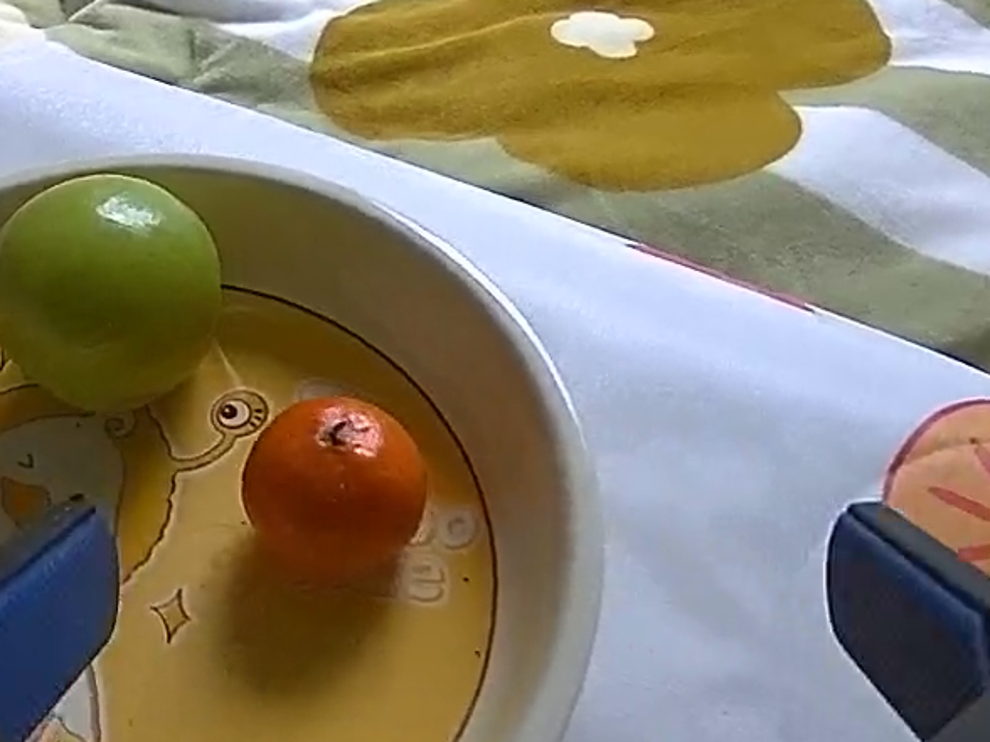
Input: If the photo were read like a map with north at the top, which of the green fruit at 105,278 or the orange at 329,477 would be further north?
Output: The green fruit.
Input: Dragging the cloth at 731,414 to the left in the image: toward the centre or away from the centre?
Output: Toward the centre.
